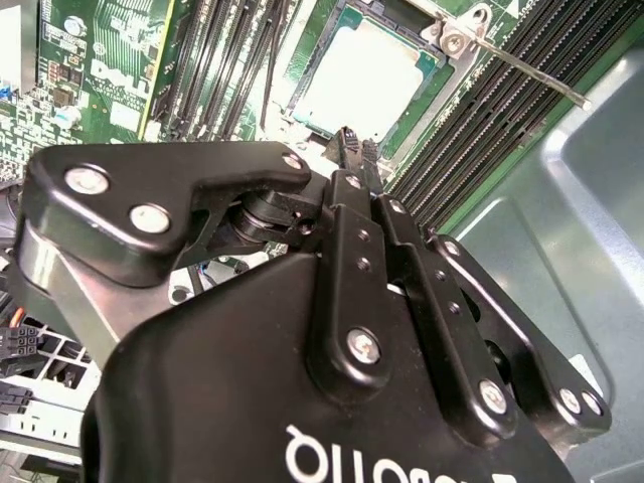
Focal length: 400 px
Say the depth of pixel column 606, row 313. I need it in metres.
0.135
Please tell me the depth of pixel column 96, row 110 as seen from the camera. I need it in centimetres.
19.3
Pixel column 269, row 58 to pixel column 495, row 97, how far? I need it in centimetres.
10.2
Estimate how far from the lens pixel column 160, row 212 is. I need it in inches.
3.0
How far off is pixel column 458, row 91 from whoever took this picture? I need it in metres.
0.179
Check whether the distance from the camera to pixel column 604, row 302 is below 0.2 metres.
Yes.
